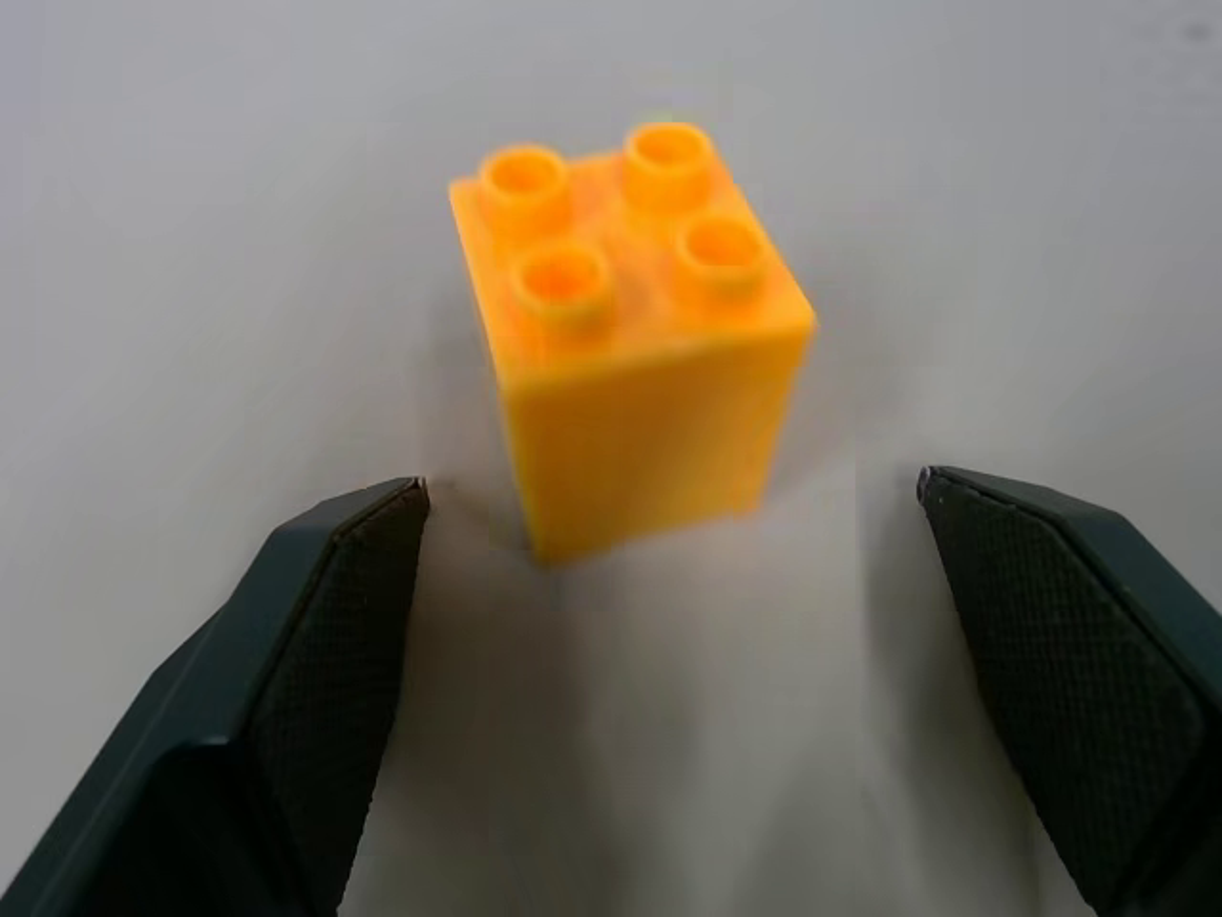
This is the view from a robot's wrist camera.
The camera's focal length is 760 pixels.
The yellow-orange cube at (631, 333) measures 3.4 cm across.
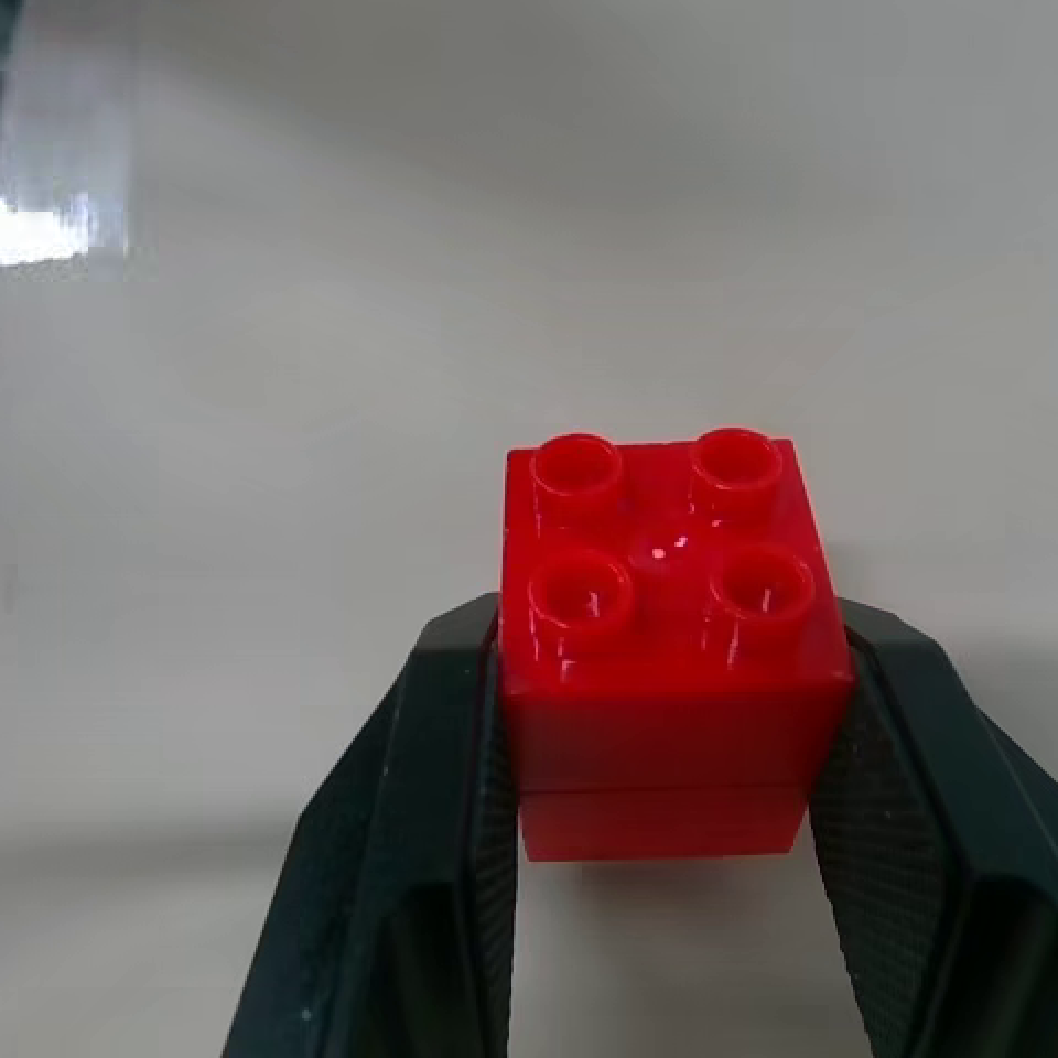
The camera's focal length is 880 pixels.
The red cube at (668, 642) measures 2.9 cm across.
